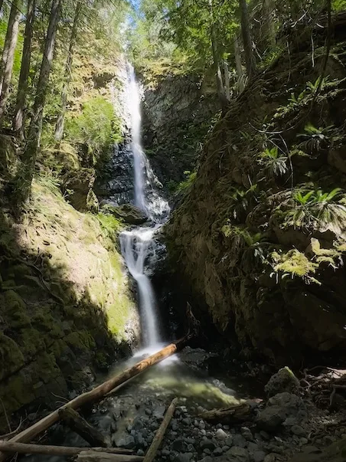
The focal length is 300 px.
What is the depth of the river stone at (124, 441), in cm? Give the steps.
Edge pixels: (113, 440), (135, 445)
Actual size: about 29.7 cm
Size in the image = sqrt((135 - 113)^2 + (445 - 440)^2) = 23 px
Distance = focal length * actual size / size in the image = 300 * 29.7 / 23 = 387.4 cm
